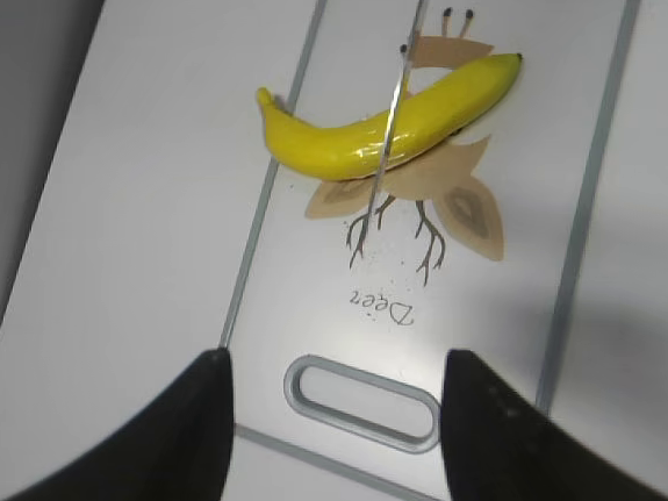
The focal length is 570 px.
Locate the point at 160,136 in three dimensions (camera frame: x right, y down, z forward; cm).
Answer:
(-14.3, -9.4, 47.0)

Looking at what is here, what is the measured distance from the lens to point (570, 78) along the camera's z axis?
378 mm

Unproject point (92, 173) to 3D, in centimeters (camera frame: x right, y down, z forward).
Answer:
(-20.6, -6.5, 48.5)

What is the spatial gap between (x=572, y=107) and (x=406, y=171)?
0.373 ft

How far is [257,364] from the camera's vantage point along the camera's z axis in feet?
1.346

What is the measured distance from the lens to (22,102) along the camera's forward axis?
46.9 cm

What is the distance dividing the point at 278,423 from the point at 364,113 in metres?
0.230

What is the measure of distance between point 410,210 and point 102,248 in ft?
0.846

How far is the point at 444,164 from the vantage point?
39.1 cm

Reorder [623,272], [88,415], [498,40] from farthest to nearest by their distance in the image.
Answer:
[88,415]
[498,40]
[623,272]

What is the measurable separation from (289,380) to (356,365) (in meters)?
0.049

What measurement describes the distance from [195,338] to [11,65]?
10.33 inches

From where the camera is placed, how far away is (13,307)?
0.490 m

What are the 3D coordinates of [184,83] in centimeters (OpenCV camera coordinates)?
(-12.4, -13.9, 47.1)

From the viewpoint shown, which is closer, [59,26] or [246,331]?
[246,331]

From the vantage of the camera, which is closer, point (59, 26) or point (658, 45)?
point (658, 45)

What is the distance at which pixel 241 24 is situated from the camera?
462 mm

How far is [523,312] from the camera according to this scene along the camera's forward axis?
0.364 meters

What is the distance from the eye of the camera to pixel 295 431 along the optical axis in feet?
1.299

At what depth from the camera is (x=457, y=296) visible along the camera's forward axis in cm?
37.6

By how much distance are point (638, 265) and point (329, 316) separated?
0.198 metres

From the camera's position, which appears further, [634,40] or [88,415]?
[88,415]

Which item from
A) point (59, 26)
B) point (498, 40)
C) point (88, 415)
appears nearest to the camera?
point (498, 40)
